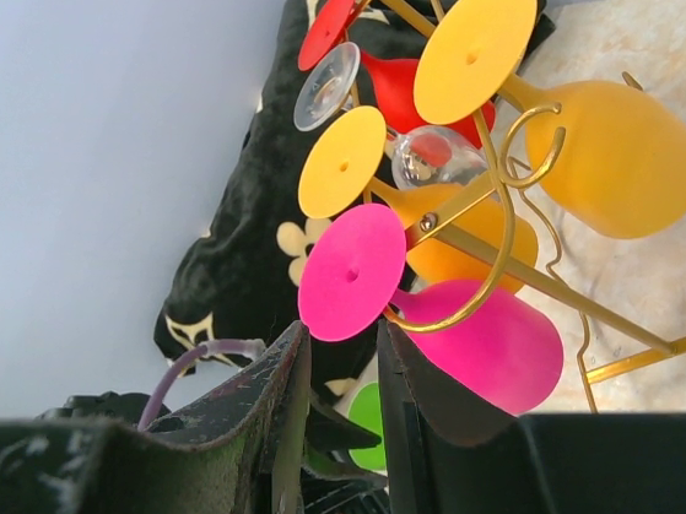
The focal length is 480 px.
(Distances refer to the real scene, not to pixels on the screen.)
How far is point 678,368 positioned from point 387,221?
0.34 meters

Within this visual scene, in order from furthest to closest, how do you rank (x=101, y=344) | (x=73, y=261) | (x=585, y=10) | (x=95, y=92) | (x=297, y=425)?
(x=101, y=344) → (x=73, y=261) → (x=95, y=92) → (x=585, y=10) → (x=297, y=425)

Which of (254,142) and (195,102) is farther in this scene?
(195,102)

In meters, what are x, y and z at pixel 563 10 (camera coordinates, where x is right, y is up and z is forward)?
(0.303, 0.338, 0.648)

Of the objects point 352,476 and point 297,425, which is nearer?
point 297,425

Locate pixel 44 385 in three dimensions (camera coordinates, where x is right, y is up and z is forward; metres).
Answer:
(-0.487, -0.211, 0.790)

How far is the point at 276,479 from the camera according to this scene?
79mm

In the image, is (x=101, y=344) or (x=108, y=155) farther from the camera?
(x=101, y=344)

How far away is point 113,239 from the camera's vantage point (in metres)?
0.77

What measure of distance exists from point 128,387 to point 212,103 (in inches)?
20.02

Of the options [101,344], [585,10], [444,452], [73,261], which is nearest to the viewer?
[444,452]

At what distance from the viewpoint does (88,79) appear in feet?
2.25

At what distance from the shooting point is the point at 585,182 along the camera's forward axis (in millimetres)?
264

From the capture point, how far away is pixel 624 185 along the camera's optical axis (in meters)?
0.26

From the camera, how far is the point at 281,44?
0.69m

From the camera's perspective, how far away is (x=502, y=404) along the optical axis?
0.30 metres

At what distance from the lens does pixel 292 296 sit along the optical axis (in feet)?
2.26

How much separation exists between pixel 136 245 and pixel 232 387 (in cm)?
75.8

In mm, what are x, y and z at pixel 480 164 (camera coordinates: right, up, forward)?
(115, 77, 398)

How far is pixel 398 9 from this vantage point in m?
0.37

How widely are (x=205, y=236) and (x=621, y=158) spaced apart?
26.78 inches

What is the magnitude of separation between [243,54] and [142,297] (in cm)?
42.7

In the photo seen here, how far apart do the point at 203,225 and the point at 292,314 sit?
0.24m
